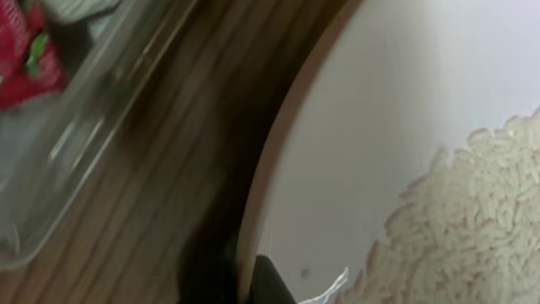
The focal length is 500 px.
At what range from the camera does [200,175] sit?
23.7cm

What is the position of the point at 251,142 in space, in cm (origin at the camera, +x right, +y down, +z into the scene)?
(-0.9, -0.5, 23.7)

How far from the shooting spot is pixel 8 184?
0.717 ft

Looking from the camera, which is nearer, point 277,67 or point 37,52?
point 37,52

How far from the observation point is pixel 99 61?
21.1 centimetres

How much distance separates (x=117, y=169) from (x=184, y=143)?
3.4 centimetres

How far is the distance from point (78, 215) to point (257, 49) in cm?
11.6

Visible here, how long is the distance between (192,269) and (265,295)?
0.174m

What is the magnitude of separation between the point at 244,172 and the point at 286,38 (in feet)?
0.220

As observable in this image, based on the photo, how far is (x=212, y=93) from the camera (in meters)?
0.231

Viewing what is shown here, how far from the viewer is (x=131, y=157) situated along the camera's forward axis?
230 millimetres

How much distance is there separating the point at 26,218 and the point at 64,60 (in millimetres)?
77

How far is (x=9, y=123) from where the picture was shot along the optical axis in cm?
21.3

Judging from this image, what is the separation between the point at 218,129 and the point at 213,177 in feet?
0.075

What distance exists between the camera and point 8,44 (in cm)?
17.4

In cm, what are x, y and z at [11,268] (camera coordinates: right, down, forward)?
(-12.3, 5.5, 23.1)

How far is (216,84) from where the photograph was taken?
23.0cm

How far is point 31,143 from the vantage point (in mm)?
216

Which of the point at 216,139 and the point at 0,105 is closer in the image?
the point at 0,105

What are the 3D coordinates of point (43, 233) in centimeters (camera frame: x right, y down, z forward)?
(-10.7, 3.8, 22.9)
